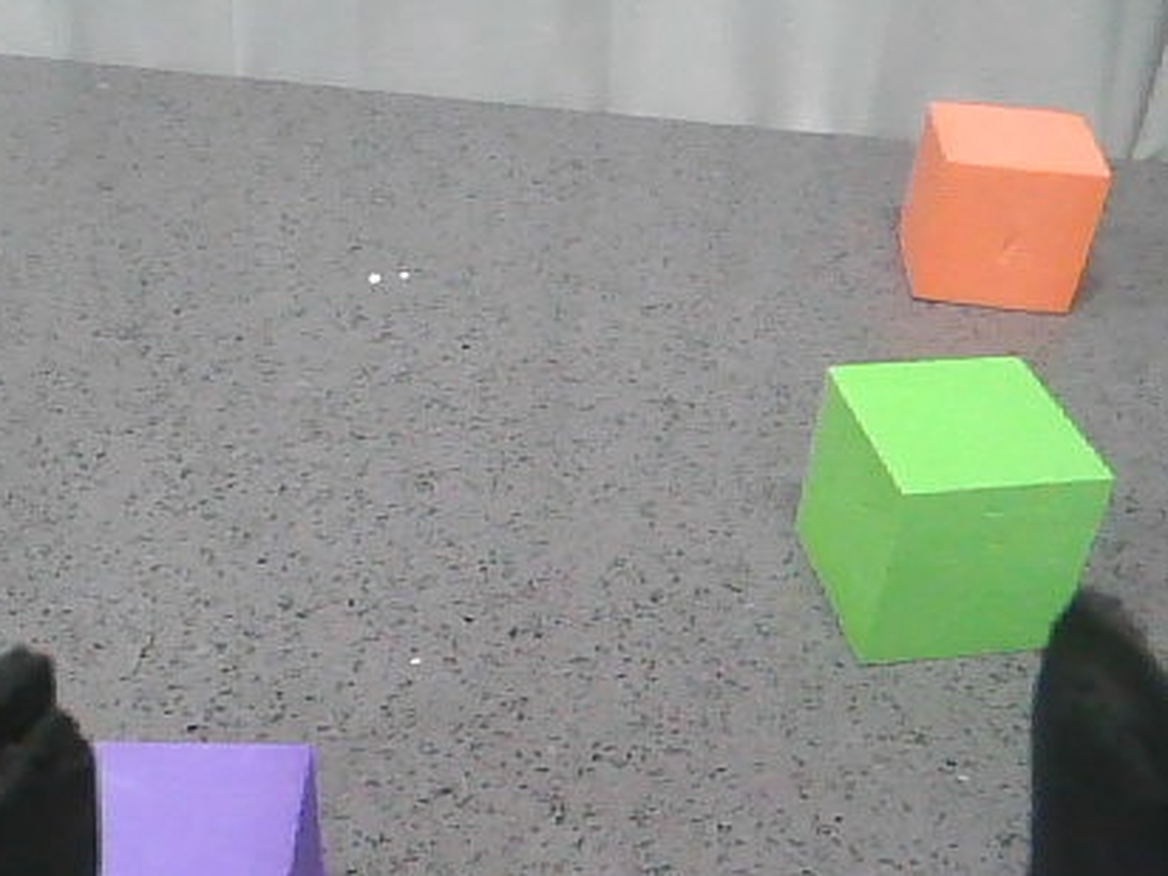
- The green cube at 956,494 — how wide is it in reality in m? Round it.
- ~0.09 m
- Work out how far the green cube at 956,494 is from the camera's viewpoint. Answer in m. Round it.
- ~0.36 m
